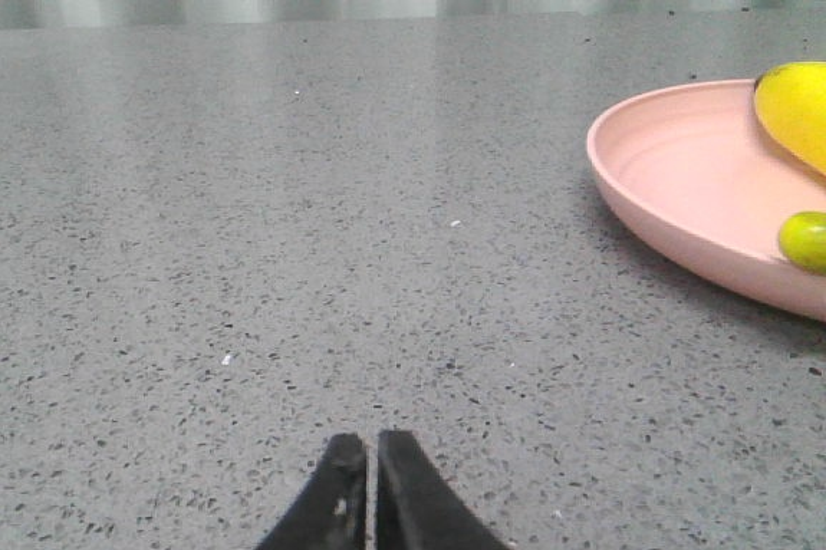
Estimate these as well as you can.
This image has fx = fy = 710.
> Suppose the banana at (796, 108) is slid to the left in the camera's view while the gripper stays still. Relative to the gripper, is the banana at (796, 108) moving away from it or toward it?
toward it
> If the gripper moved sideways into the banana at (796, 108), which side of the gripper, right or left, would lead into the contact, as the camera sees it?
right
